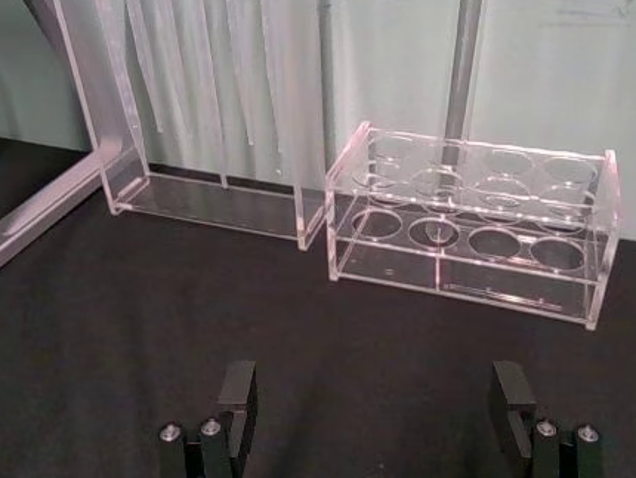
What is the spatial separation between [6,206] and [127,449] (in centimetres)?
26.1

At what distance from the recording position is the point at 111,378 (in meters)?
0.307

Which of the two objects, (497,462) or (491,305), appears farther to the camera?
(491,305)

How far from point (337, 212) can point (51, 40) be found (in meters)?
0.236

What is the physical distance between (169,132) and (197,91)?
0.159 ft

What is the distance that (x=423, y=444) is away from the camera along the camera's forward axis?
10.51 inches

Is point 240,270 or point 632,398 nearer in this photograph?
point 632,398

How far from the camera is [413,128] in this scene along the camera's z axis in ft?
1.269

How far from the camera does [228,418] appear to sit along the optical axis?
151 mm

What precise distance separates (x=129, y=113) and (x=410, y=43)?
0.196 meters

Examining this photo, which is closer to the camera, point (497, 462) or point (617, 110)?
point (497, 462)

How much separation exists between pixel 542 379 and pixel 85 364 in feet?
0.769

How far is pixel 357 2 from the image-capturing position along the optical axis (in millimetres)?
351

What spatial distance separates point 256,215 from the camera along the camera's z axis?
0.415 m

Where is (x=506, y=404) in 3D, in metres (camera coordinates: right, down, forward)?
(0.048, 0.042, 0.149)

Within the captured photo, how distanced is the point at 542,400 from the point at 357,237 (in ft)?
0.471

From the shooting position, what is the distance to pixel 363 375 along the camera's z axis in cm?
30.0

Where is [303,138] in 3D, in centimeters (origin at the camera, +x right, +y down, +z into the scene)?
(-0.9, -6.4, 36.9)

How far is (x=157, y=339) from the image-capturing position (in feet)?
1.069

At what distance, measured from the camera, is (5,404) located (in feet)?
0.975

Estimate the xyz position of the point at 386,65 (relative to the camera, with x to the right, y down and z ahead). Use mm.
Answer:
(45, -112, 368)
